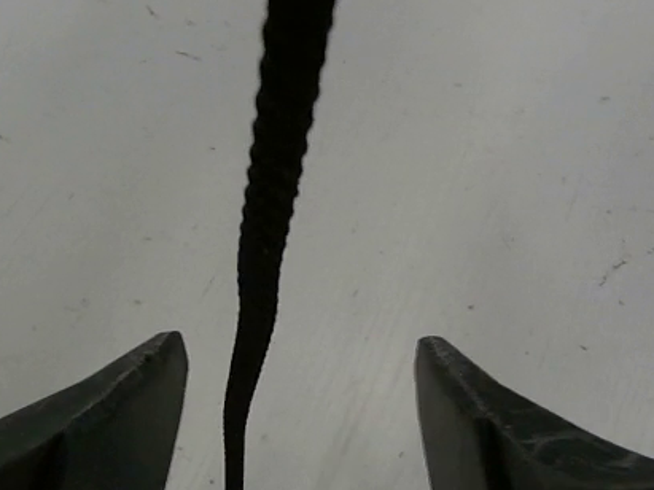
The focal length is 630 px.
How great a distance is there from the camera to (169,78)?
0.324 metres

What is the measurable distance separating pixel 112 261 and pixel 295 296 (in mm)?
84

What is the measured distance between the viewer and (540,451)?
79 mm

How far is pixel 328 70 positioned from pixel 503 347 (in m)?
0.163

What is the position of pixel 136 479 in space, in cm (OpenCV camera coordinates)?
(-3.8, 4.7, 12.3)

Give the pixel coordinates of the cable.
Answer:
(272, 194)

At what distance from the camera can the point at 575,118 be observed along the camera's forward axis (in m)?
0.284

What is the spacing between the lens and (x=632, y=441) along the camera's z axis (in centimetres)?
21.1

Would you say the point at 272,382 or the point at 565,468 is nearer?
the point at 565,468

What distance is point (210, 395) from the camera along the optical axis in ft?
0.773

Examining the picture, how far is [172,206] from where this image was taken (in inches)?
11.14

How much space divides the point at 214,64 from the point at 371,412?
0.650 ft

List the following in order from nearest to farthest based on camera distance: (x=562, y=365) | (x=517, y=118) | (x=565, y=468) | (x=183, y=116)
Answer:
(x=565, y=468)
(x=562, y=365)
(x=517, y=118)
(x=183, y=116)

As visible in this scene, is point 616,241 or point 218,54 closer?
point 616,241

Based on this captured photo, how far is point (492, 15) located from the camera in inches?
12.69

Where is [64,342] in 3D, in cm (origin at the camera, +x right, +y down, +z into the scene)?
(-10.8, 4.0, 25.3)

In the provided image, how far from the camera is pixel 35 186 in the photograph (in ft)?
0.975

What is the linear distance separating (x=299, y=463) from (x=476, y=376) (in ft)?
0.404
